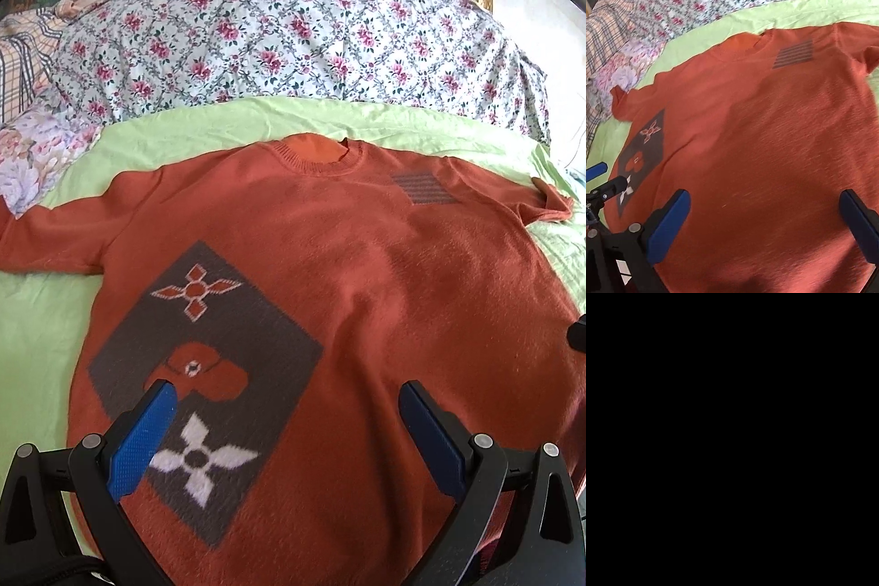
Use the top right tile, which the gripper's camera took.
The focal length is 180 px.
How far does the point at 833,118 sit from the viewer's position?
0.151m

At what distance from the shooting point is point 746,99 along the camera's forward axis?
0.253 m

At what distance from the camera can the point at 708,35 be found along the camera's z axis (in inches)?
20.36

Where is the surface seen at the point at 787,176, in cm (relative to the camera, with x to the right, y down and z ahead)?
(4.6, 2.6, 14.6)

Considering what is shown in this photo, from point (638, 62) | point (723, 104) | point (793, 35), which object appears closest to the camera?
point (723, 104)

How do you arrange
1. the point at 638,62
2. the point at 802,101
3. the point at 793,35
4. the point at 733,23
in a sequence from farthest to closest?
the point at 638,62 > the point at 733,23 > the point at 793,35 > the point at 802,101

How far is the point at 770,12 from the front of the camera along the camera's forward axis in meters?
0.408

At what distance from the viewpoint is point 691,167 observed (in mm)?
228

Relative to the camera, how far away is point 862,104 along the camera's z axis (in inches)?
5.31

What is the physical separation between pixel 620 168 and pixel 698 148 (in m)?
0.220

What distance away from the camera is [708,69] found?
0.369m

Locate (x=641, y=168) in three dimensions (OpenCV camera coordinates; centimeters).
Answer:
(-16.5, 4.0, 28.8)

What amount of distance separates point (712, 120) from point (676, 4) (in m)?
0.603

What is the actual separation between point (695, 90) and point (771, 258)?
12.53 inches

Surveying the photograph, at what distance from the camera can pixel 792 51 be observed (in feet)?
0.897

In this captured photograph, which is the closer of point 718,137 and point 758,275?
point 758,275

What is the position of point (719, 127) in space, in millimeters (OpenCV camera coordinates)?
(-19, -29, 260)

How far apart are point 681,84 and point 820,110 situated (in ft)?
1.058

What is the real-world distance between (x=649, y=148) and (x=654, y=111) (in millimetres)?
115

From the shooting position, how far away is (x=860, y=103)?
13.8cm

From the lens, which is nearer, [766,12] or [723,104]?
[723,104]

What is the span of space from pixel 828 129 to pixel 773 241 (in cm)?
11.1

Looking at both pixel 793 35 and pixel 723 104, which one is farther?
pixel 793 35
